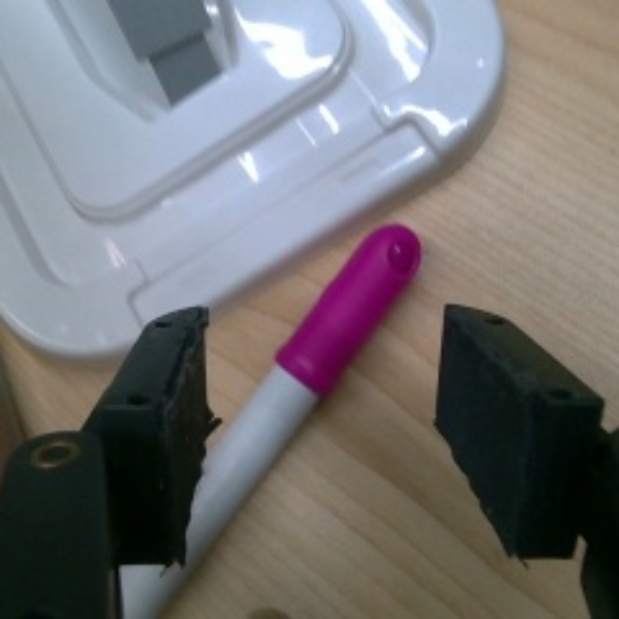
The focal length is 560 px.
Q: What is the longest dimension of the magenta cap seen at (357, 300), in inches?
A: It's about 1.8 in long.
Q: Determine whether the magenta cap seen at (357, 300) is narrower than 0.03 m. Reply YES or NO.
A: YES.
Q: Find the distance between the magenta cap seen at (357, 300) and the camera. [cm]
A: Depth: 14.0 cm.
